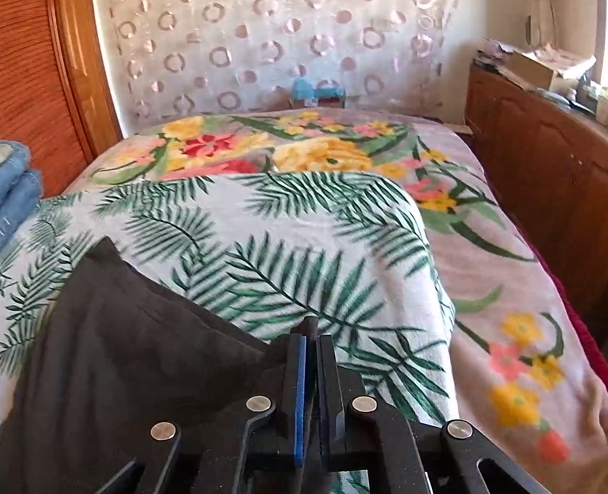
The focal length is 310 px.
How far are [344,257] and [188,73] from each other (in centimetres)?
204.3

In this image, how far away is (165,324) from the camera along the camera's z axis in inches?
6.54

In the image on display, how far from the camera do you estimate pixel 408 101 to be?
1.735 meters

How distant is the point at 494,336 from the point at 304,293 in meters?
0.399

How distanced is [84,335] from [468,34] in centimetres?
216.4

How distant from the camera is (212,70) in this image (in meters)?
1.719

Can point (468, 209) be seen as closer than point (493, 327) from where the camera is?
No

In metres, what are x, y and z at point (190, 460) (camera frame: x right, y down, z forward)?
(-0.028, 0.052, 0.060)

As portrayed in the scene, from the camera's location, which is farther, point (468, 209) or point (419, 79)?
point (419, 79)

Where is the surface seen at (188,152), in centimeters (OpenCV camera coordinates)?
(-41.3, -34.5, 104.3)

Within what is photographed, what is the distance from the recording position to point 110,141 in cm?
180.4

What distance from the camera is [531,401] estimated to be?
32.5cm

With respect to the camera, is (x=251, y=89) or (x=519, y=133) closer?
(x=519, y=133)

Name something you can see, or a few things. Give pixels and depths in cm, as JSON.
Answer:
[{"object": "wooden cabinet", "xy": [561, 185], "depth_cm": 92.8}]

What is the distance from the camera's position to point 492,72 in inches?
52.65

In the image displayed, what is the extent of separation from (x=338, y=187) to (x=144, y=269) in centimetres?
19.2

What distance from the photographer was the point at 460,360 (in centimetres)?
41.3

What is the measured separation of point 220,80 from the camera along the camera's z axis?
69.58 inches
